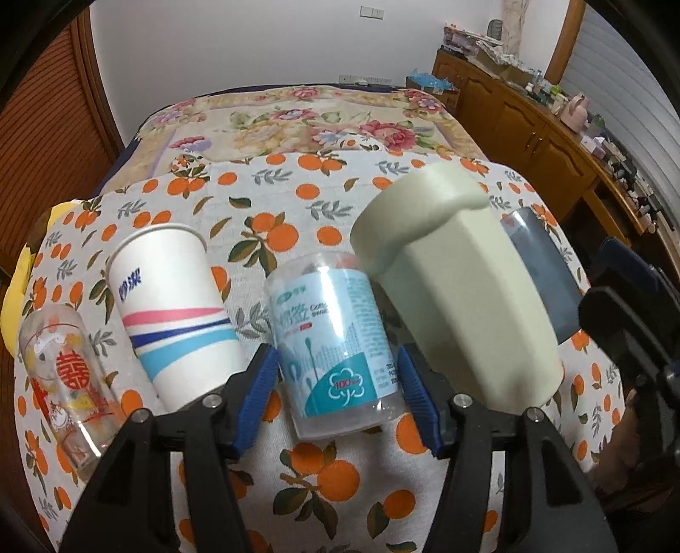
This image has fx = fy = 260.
pixel of the pale green cup: (459, 289)
camera depth of the orange-print cloth located at (323, 481): 0.118 metres
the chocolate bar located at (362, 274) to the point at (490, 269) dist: no chocolate bar in this image
